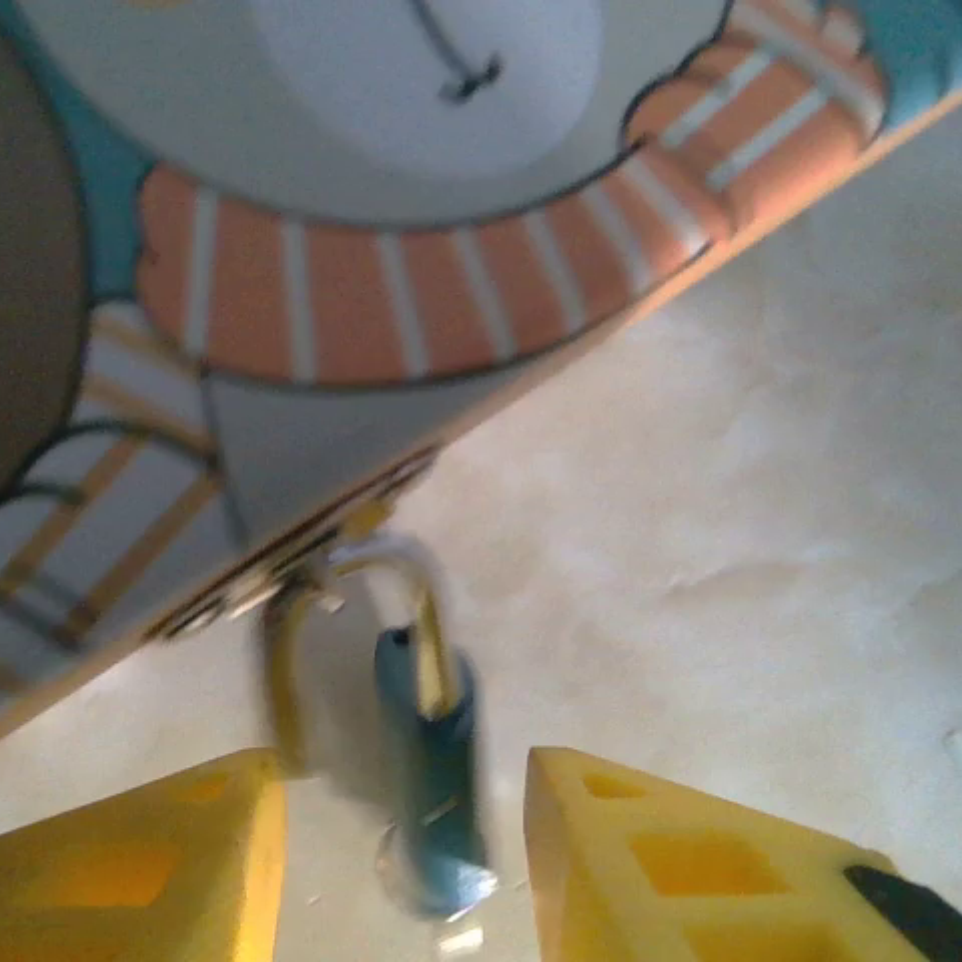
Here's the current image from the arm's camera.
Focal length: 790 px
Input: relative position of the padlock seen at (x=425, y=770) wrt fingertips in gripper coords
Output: Right 0.1 in, then up 0.1 in, then forward 0.0 in.
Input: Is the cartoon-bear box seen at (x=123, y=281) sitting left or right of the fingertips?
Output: Left.
